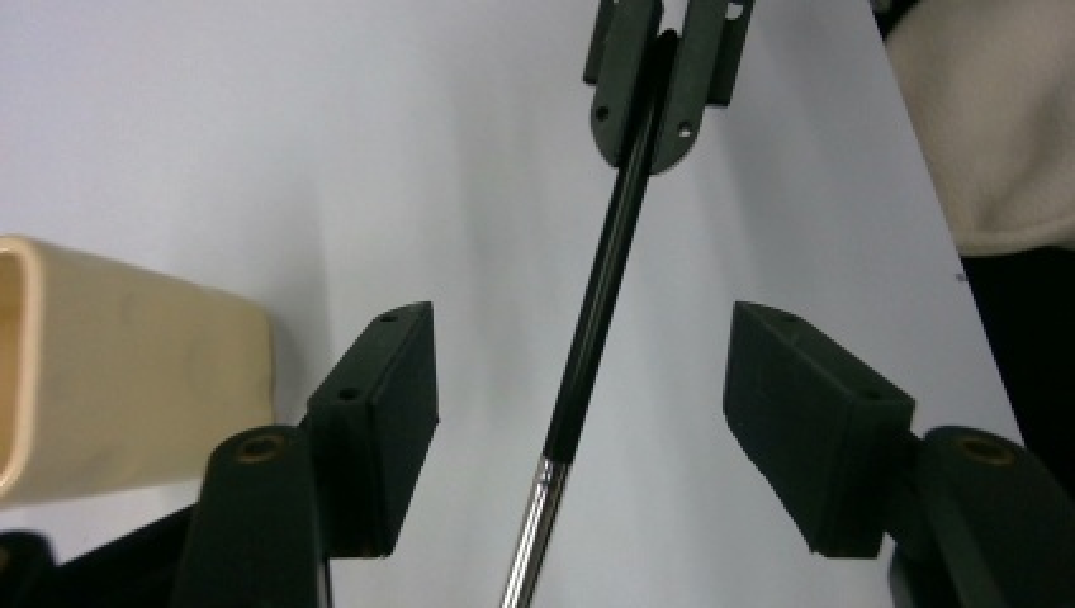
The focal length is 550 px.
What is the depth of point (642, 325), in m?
0.232
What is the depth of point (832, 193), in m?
0.225
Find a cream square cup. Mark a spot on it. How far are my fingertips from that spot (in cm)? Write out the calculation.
Where the fingertips would meet: pixel (584, 341), depth ≈ 11.4 cm
Cream square cup: pixel (135, 348), depth ≈ 18.7 cm
Ahead = object depth − fingertip depth = 18.7 − 11.4 = 7.3 cm
Right of the fingertips ≈ -14.7 cm
Down from the fingertips ≈ 0.7 cm
Distance = √(ahead² + right² + down²) = √(7.3² + (-14.7)² + 0.7²) = 16.4 cm
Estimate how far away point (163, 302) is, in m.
0.202
